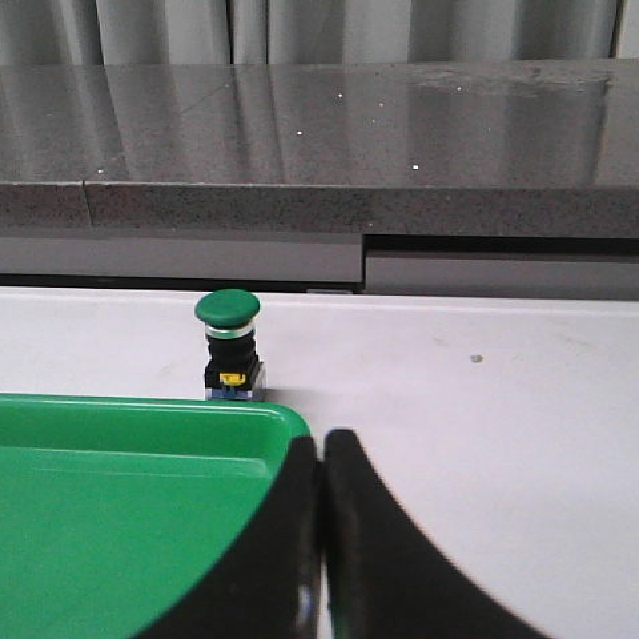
**how far ahead along the gripper direction is the green plastic tray located at 56,515
Round it.**
That'd be 0.18 metres.

**Determine the left-right offset of the green plastic tray located at 56,515 from the fingertips. Round it.**
For the green plastic tray located at 56,515: 0.14 metres left.

**How far above or below the gripper's pointing line is the green plastic tray located at 56,515 in the wrist camera image? Round it.**
A correction of 0.15 metres down.

